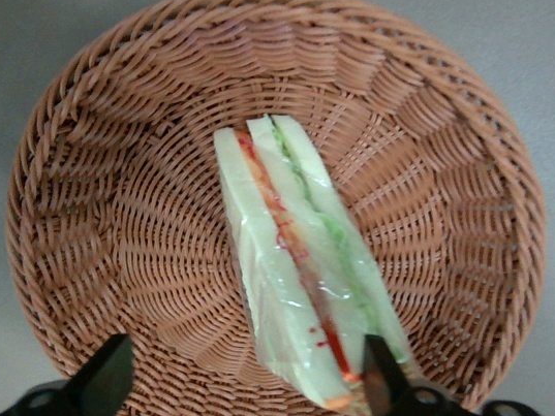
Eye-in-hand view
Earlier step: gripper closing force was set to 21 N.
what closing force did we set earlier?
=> 21 N
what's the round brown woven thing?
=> a wicker basket
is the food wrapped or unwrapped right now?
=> It's wrapped in clear plastic.
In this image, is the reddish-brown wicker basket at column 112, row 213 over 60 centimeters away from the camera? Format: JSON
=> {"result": false}
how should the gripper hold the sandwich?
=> gently, without squashing it
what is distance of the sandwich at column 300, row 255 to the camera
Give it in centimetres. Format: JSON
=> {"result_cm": 17.2}
